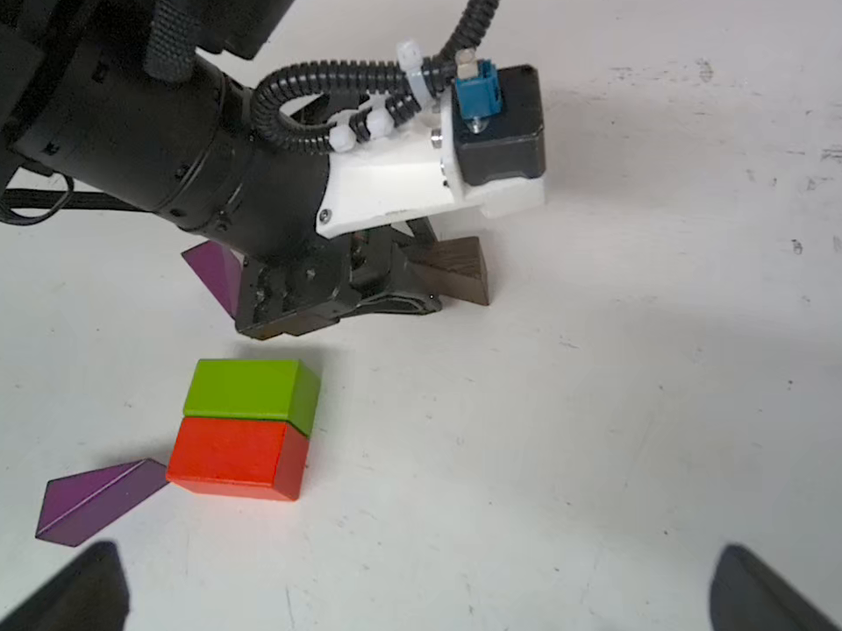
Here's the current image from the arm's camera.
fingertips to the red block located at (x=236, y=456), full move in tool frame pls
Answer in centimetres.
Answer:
left 8.1, down 12.6, forward 14.9
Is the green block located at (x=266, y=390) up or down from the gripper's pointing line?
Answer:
down
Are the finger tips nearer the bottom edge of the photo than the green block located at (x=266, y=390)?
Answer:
Yes
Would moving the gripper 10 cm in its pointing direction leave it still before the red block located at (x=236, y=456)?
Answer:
Yes
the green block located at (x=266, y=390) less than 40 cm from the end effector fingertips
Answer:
Yes
